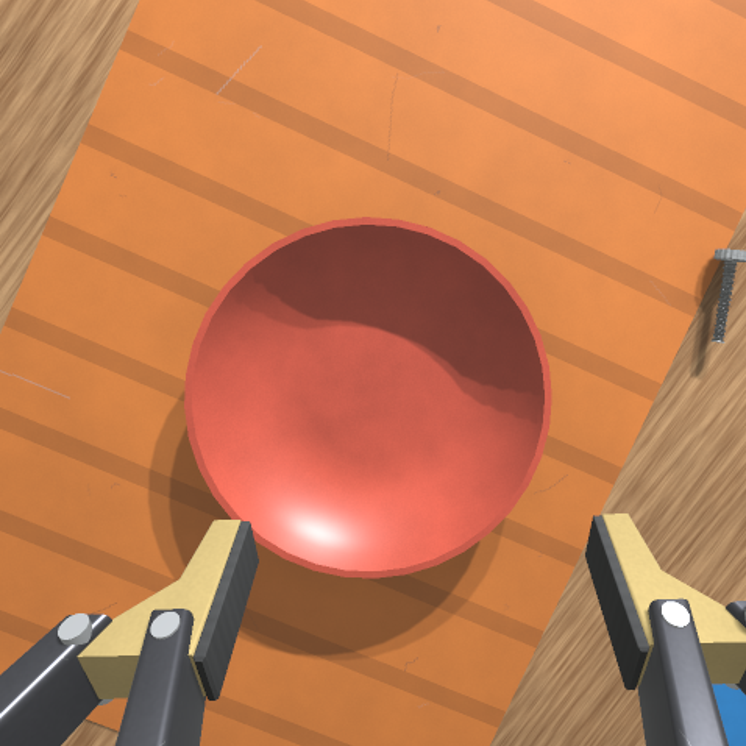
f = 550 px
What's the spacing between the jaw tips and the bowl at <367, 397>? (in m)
0.137

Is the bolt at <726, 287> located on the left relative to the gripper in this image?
No

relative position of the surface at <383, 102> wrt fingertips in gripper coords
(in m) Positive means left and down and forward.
(0.016, -0.064, 0.182)

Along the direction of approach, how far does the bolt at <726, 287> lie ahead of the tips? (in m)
0.142

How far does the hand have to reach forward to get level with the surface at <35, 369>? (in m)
0.130

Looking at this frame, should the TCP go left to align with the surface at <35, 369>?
Yes

